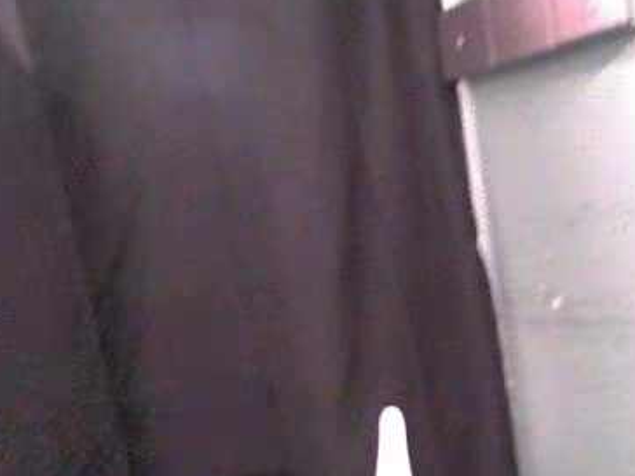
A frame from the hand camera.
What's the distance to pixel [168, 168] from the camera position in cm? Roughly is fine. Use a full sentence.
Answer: The depth of pixel [168, 168] is 80 cm.
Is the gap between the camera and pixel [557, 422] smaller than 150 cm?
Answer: yes
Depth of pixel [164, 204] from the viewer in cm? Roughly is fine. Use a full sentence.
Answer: Relative to the camera, pixel [164, 204] sits at a depth of 80 cm.
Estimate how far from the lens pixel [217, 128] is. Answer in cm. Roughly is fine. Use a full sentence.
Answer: The picture puts pixel [217, 128] at a depth of 82 cm.
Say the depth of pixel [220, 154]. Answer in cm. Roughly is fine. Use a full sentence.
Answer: Pixel [220, 154] has a depth from the camera of 82 cm.
